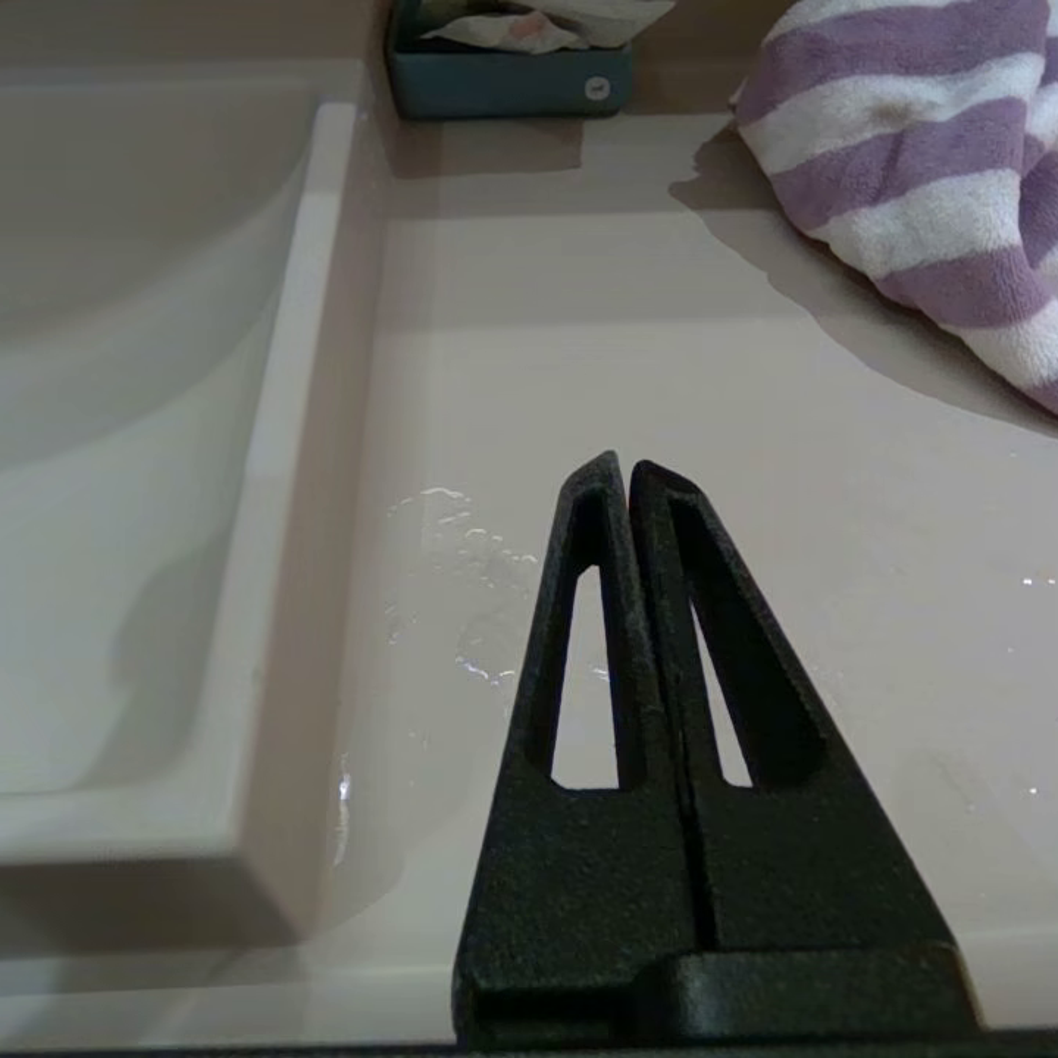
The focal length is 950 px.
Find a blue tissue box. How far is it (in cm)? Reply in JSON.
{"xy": [453, 83], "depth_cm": 42.8}
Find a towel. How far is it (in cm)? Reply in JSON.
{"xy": [949, 134], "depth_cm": 32.3}
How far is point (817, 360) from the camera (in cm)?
35.7
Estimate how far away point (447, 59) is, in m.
0.42
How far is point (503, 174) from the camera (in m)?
0.44
